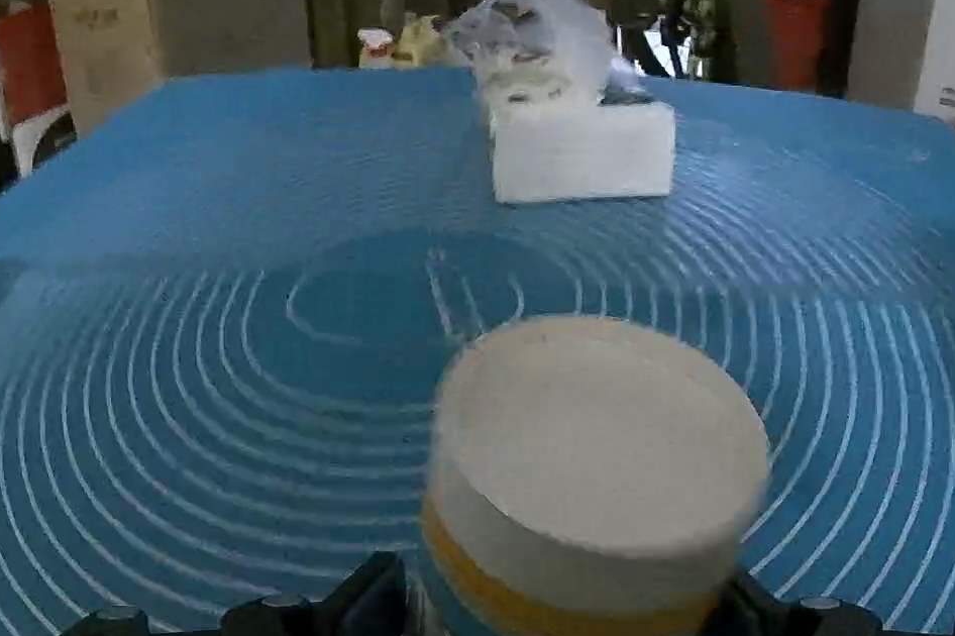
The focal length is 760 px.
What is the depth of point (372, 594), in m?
0.113
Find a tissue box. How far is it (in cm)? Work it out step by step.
Position in the image: (609, 149)
Endpoints: (493, 150), (674, 140)
Size in pixels = √((674 - 493)² + (150 - 140)²) = 181 px
True size ≈ 9.0 cm
Distance = focal length · true size / size in pixels = 760 · 9.0 / 181 = 37.8 cm
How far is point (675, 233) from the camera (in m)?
0.349
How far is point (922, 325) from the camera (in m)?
0.296
